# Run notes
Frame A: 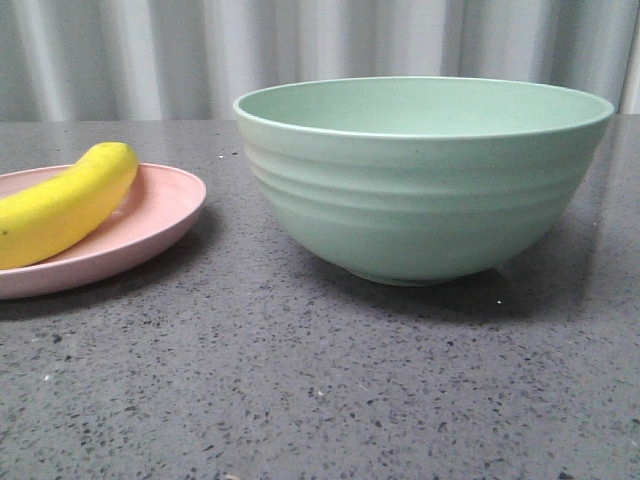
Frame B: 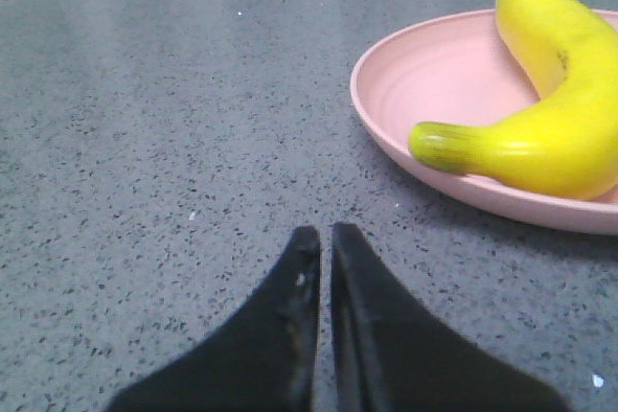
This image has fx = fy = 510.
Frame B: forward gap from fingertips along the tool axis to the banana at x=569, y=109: 9.0cm.
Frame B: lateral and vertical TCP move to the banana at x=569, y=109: Right: 9.5cm, up: 1.4cm.
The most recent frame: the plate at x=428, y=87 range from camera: 30.1cm.
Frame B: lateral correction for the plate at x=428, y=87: Right: 6.4cm.
